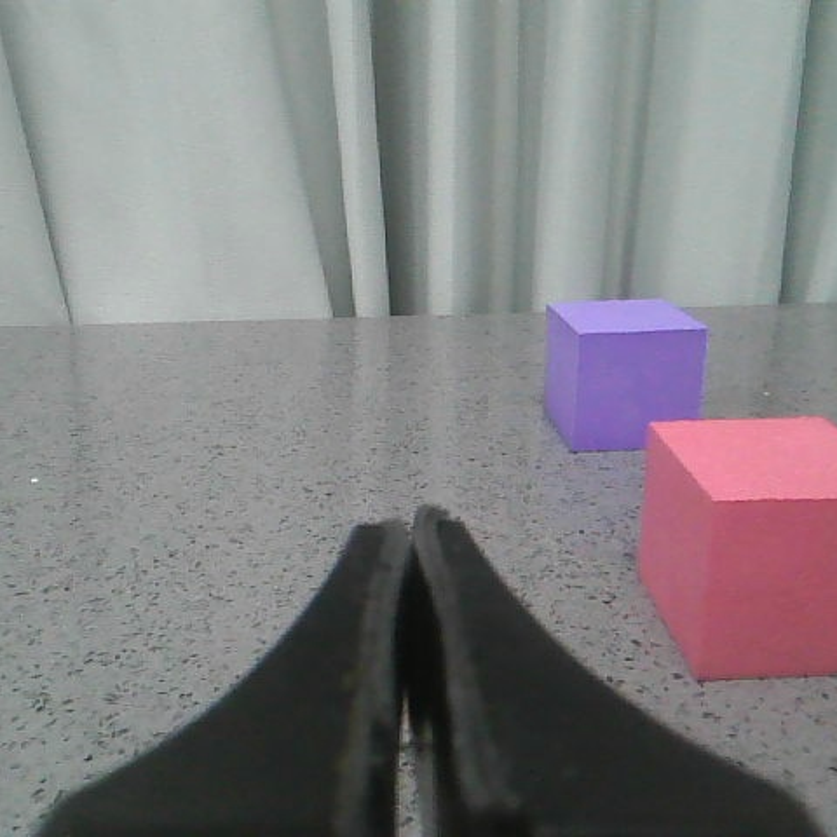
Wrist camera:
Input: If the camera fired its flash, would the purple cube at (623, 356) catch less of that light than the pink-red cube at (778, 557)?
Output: Yes.
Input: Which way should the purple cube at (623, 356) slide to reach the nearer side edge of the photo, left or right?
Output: Right.
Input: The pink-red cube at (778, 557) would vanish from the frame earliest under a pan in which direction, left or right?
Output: Left.
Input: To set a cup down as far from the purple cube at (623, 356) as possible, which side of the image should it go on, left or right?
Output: Left.
